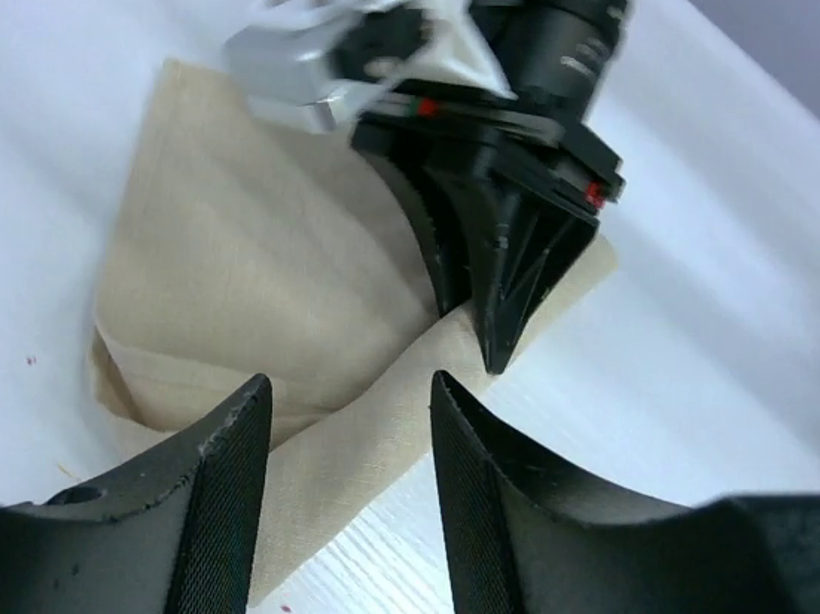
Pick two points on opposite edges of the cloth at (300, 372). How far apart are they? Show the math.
Physical size ≈ 18.2 cm
Edges: (131, 173), (393, 481)
Apparent size = √((393 − 131)² + (481 − 173)²) = 404 px
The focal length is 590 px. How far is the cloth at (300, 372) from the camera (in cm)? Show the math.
Distance from the camera = focal length × physical size ÷ apparent size = 590 × 18.2 ÷ 404 = 26.6 cm
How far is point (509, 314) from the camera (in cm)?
25.1
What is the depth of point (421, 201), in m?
0.23
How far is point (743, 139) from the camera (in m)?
0.44
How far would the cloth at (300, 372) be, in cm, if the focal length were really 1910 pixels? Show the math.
Distance from the camera = focal length × physical size ÷ apparent size = 1910 × 18.2 ÷ 404 = 86.0 cm
